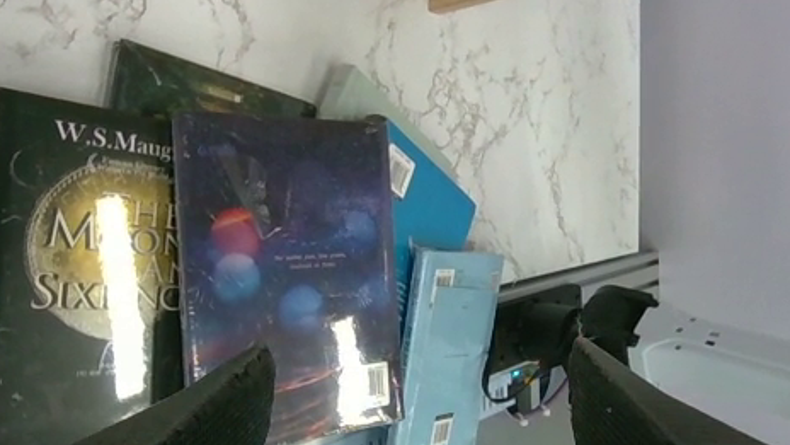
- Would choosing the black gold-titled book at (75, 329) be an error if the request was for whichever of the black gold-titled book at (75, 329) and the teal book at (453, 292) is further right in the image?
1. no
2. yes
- 2
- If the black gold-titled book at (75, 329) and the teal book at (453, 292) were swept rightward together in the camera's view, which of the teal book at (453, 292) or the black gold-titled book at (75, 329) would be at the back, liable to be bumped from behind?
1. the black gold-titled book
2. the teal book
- 1
